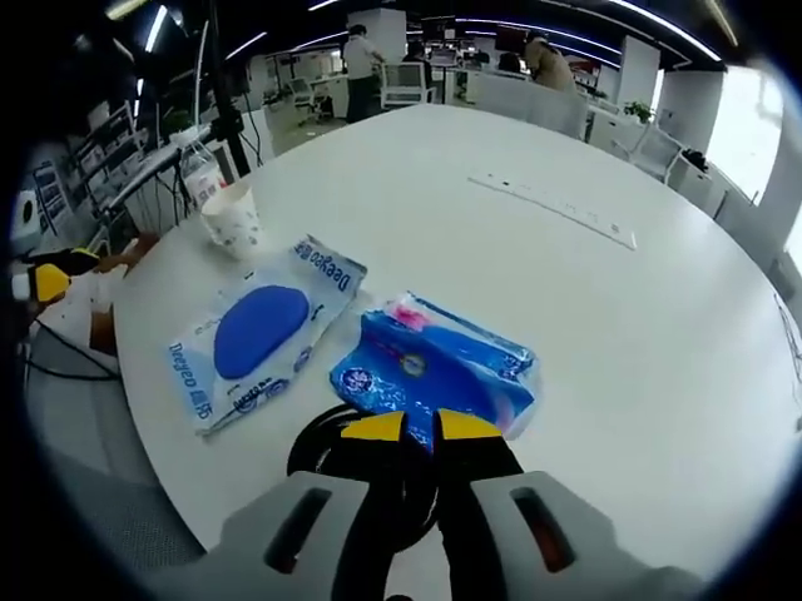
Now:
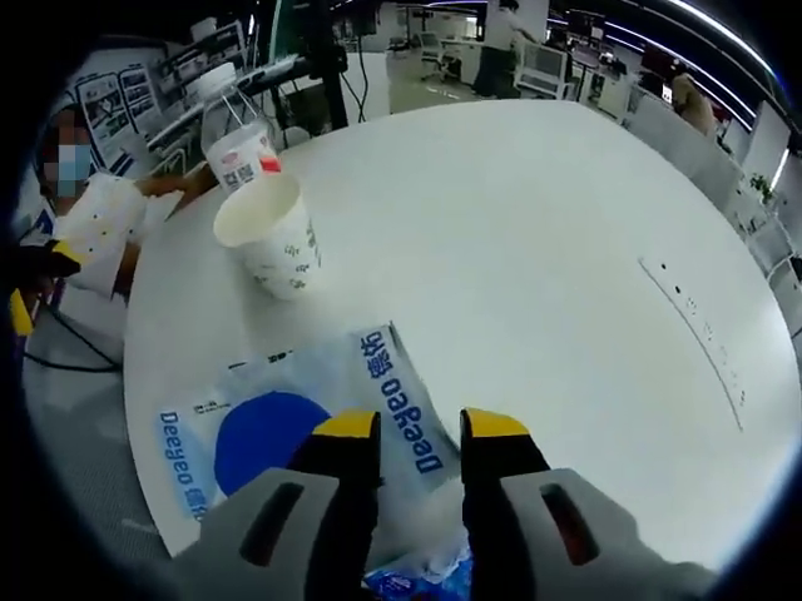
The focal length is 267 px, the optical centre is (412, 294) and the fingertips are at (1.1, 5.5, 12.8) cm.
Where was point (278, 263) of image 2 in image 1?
[243, 223]
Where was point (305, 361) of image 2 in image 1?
[265, 271]
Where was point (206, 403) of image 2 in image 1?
[204, 324]
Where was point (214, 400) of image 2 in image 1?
[210, 319]
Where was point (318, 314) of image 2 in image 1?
[268, 255]
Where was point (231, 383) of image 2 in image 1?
[220, 304]
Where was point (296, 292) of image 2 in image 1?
[251, 249]
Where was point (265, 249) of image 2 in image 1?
[235, 213]
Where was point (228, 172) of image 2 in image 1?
[201, 190]
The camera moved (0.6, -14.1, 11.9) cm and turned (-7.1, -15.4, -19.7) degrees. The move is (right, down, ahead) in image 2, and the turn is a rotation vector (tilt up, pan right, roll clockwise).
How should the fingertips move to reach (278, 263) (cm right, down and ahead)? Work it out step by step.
Same point in image 1: (243, 223)
Lens distortion: too large to triangulate
Depth by eye ≈ 15.2 cm
Right of the camera ≈ -8.4 cm
Down from the camera ≈ -1.9 cm
Offset = (right, down, depth) - fingertips = (-8.4, -1.9, 15.2) - (1.1, 5.5, 12.8) = (-9.5, -7.4, 2.4) cm
Is that point where the fingertips would close? no
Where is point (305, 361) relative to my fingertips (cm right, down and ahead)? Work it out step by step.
Same point in image 1: (265, 271)
Lens distortion: too large to triangulate
Depth by eye ≈ 16.0 cm
Right of the camera ≈ -7.0 cm
Down from the camera ≈ 4.4 cm
Offset = (right, down, depth) - fingertips = (-7.0, 4.4, 16.0) - (1.1, 5.5, 12.8) = (-8.1, -1.1, 3.2) cm
Is that point where the fingertips would close? no
